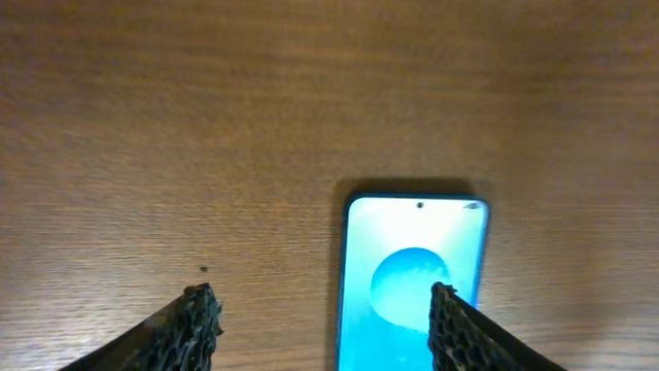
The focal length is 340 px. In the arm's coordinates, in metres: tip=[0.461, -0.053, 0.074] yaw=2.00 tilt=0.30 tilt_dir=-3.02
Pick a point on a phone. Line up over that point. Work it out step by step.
Phone: at (413, 233)
Spot straight below the gripper: (313, 224)
Error right in the picture: about 0.050 m
Error up in the picture: about -0.003 m
Picture right, in the arm's axes = (cos(yaw), sin(yaw)) = (cos(2.00), sin(2.00)) = (-0.416, 0.909)
Picture up, in the arm's axes = (-sin(yaw), cos(yaw)) = (-0.909, -0.416)
Move = error right * picture right + error up * picture up = 0.050 * (-0.416, 0.909) + (-0.003) * (-0.909, -0.416) = (-0.018, 0.047) m
Target = tip + move = (0.461, -0.053) + (-0.018, 0.047) = (0.443, -0.006) m
Distance to move = sqrt((-0.018)^2 + 0.047^2) = 0.050 m
Lined up before the move (within 0.02 m)? 0.050 >= 0.02, so no
